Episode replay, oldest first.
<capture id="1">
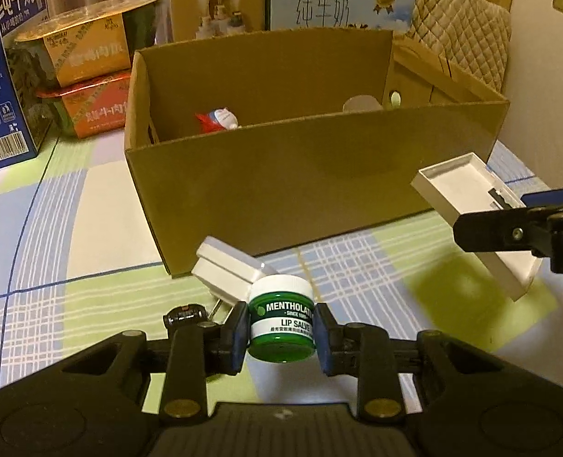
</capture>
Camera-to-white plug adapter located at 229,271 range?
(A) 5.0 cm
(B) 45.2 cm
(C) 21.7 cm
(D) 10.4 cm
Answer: C
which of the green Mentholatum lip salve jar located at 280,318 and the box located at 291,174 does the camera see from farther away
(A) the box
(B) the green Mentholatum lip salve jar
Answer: A
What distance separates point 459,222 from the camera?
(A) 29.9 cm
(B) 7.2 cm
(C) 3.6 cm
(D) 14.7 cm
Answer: D
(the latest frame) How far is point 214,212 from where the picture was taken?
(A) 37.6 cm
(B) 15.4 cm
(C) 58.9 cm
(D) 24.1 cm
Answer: D
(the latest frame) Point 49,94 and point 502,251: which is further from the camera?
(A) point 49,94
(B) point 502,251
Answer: A
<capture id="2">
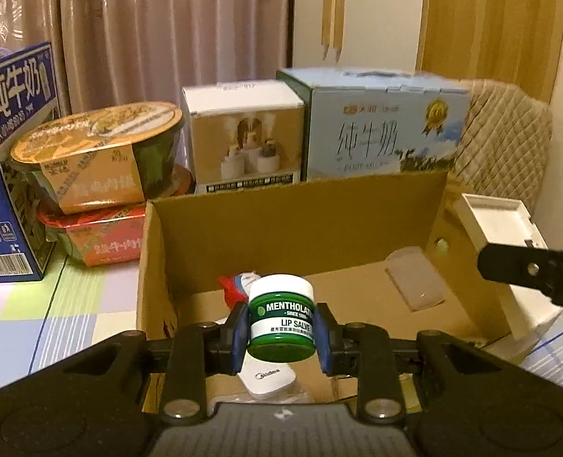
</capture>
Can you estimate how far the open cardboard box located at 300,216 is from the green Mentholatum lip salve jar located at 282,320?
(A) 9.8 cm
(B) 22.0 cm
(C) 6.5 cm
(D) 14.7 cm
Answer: B
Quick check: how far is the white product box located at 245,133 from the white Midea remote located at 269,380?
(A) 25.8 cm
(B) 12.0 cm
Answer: A
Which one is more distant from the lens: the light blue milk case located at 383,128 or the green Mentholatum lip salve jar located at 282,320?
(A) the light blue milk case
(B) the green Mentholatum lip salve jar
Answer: A
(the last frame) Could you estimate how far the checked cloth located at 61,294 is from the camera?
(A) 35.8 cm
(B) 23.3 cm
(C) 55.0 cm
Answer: A
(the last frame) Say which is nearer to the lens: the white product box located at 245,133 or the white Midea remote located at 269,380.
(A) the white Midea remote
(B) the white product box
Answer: A
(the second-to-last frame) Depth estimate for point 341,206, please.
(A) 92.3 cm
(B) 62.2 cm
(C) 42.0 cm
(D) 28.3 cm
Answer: D
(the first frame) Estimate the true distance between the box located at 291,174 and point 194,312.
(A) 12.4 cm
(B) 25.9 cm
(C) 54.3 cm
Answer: A
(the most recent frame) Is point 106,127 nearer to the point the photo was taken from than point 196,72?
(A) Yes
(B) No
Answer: A
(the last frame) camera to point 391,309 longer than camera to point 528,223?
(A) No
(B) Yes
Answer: B
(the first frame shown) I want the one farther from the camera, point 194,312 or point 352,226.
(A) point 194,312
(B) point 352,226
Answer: B
